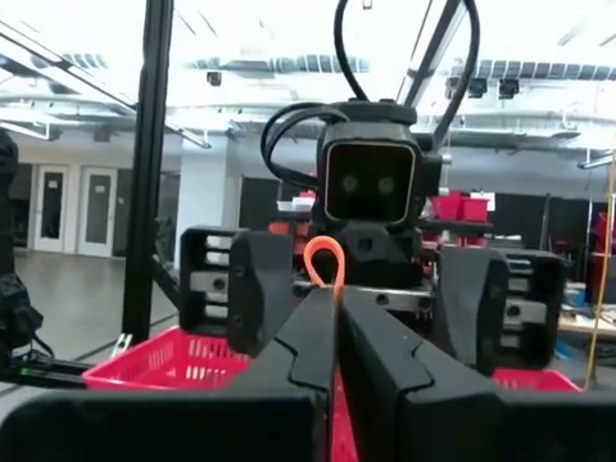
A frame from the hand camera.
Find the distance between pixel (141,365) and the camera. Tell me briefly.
Depth: 0.34m.
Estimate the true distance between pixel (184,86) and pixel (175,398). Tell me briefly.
It's about 4.93m.
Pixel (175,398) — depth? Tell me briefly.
The camera is 0.03m from pixel (175,398).
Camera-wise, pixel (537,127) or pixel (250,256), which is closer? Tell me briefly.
That's pixel (250,256).
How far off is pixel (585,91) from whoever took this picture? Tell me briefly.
The camera is 4.14m from pixel (585,91).
